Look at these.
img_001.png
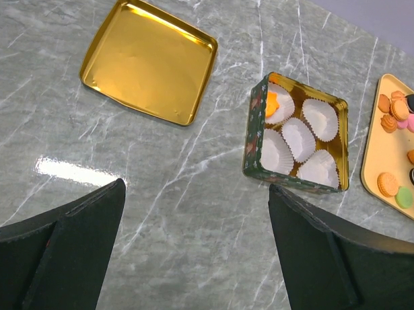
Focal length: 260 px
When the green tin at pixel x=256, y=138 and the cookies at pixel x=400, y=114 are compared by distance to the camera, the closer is the green tin.
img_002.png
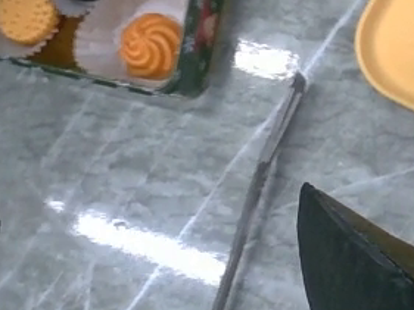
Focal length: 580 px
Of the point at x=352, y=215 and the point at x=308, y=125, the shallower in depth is the point at x=352, y=215.
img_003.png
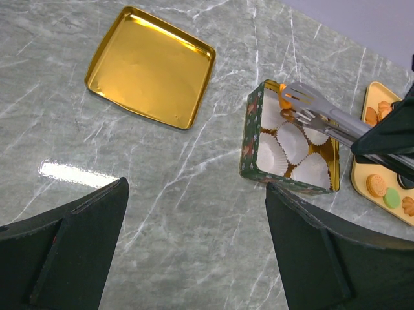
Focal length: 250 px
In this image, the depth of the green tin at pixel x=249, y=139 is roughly 42.5 cm.
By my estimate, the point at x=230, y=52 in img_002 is 35.2 cm from the camera.
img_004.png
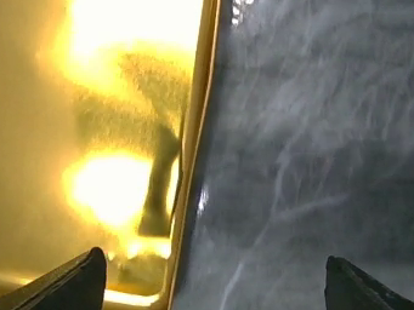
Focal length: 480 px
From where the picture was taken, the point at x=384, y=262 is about 17.1 cm away.
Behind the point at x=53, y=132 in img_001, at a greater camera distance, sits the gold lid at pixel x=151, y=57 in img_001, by 7.6 cm.
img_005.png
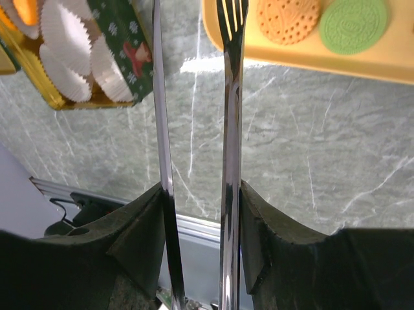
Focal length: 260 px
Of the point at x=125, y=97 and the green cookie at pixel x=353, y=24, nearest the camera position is the green cookie at pixel x=353, y=24.
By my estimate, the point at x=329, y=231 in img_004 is 17.2 cm from the camera.
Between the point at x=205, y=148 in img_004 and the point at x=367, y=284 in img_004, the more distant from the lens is the point at x=205, y=148 in img_004.
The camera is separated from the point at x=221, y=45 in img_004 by 16.2 cm.
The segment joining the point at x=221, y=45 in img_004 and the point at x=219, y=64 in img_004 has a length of 0.6 cm.
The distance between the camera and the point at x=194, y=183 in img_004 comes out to 17.5 cm.
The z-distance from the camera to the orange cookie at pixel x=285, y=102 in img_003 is 40.4 cm.
